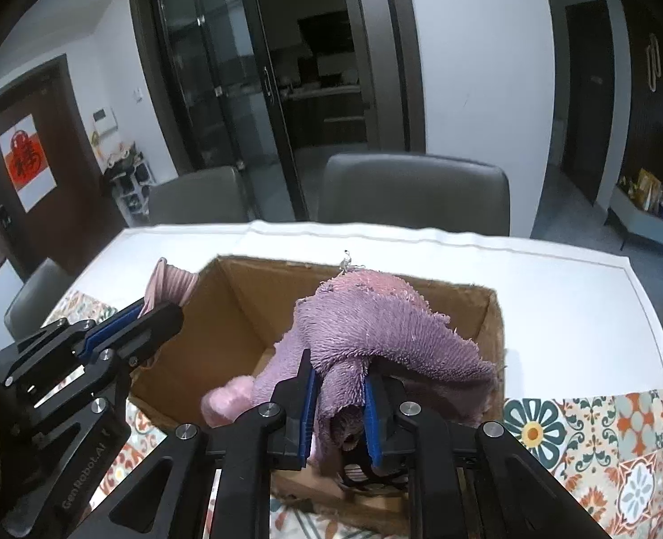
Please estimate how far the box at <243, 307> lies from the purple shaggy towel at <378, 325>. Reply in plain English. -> The distance of the box at <243, 307> from the purple shaggy towel at <378, 325> is about 20.0 centimeters.
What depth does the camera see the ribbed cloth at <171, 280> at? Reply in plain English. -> The camera depth at the ribbed cloth at <171, 280> is 14.3 centimeters.
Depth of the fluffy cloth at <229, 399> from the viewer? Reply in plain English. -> Seen from the camera, the fluffy cloth at <229, 399> lies at a depth of 19.6 centimeters.
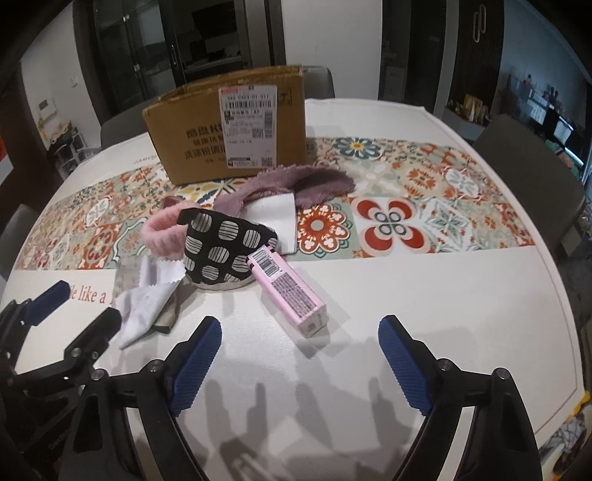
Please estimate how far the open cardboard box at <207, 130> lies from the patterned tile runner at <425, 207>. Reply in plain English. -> The distance of the open cardboard box at <207, 130> from the patterned tile runner at <425, 207> is about 31.6 centimeters.
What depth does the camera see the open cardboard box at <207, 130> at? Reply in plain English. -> The camera depth at the open cardboard box at <207, 130> is 25.6 centimeters.
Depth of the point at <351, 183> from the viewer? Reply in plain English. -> Seen from the camera, the point at <351, 183> lies at a depth of 28.9 centimeters.
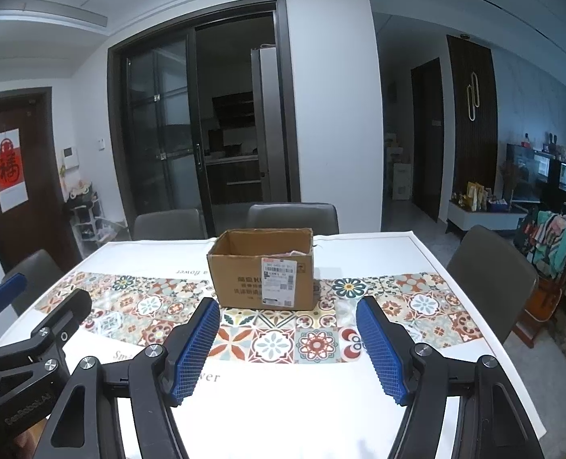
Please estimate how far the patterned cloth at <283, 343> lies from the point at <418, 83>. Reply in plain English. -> The distance of the patterned cloth at <283, 343> from the point at <418, 83> is about 367.0 centimeters.
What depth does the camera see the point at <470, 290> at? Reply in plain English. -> The camera depth at the point at <470, 290> is 54.7 centimeters.
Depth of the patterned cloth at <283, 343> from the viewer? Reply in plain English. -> Seen from the camera, the patterned cloth at <283, 343> lies at a depth of 46.7 centimeters.
